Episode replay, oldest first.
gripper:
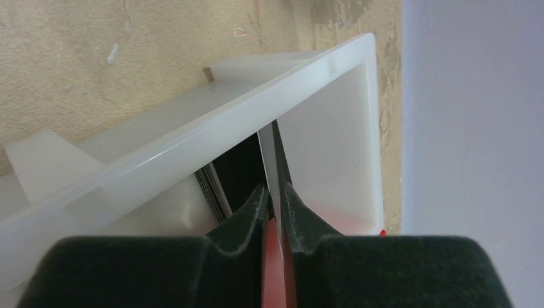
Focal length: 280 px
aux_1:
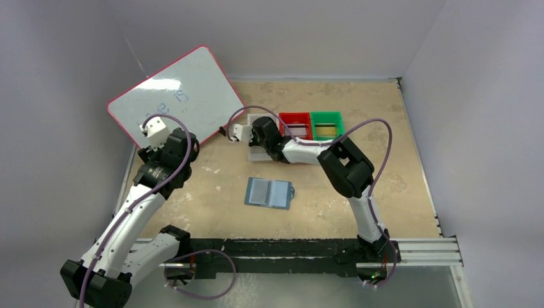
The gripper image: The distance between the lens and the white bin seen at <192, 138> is 67 millimetres.
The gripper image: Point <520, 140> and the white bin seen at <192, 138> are 413 millimetres apart.
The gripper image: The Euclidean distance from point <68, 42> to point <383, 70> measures 295 millimetres.
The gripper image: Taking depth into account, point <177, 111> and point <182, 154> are 61 millimetres apart.
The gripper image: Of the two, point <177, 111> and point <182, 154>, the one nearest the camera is point <182, 154>.
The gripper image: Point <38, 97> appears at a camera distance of 103 millimetres.
